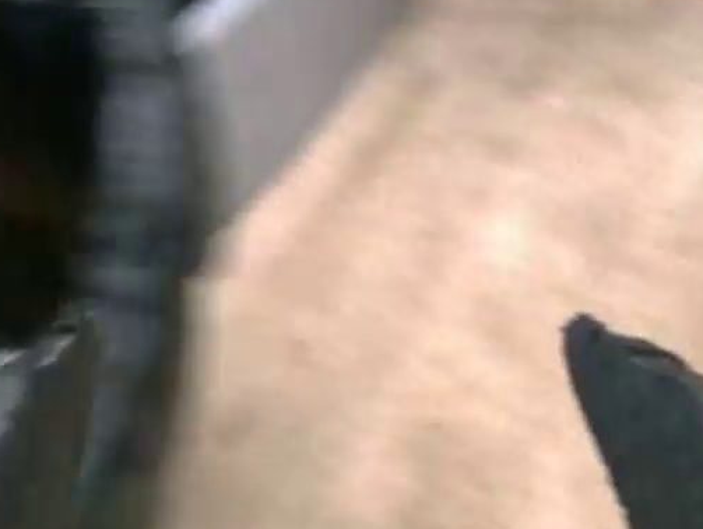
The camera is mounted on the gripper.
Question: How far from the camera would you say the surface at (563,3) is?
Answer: 979 mm

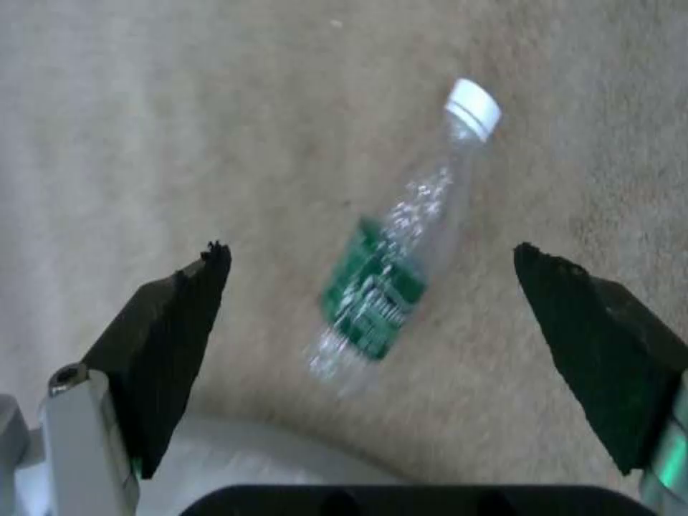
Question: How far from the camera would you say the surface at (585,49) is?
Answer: 223 mm

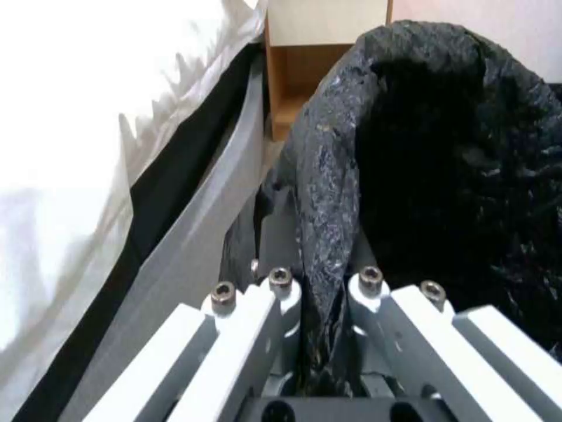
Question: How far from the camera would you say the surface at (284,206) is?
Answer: 118 mm

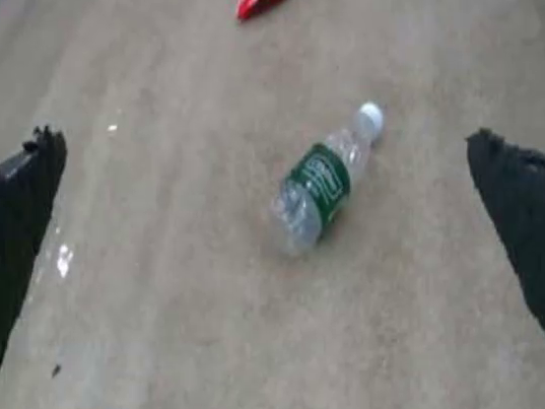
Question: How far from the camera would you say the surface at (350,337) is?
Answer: 501 mm

